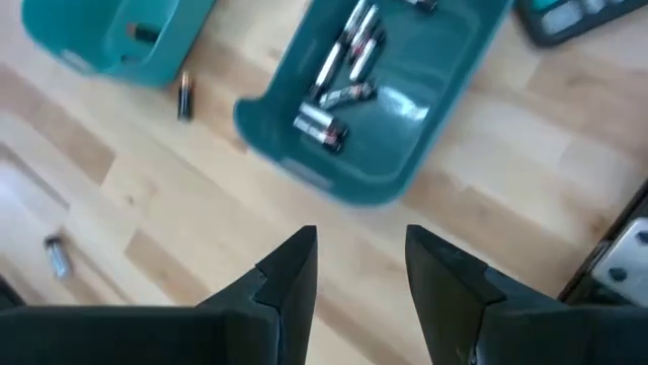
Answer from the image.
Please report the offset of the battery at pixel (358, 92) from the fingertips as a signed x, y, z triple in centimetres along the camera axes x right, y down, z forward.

[1.5, -10.3, 18.3]

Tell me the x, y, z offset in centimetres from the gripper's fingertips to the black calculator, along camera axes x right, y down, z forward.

[15.8, -14.3, 13.3]

